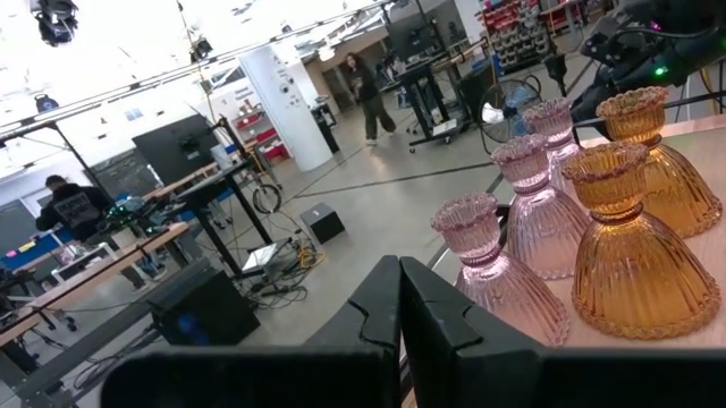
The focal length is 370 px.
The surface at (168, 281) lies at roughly 8.0 ft from the camera.
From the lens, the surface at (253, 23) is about 15.8 ft away.
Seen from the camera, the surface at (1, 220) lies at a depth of 12.9 ft.
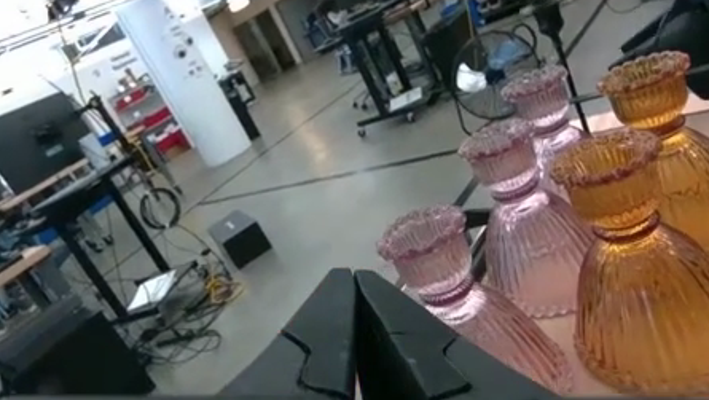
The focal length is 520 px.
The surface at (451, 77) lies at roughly 11.4 ft from the camera.
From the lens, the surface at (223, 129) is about 18.4 ft away.
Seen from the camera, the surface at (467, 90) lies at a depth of 10.8 ft.
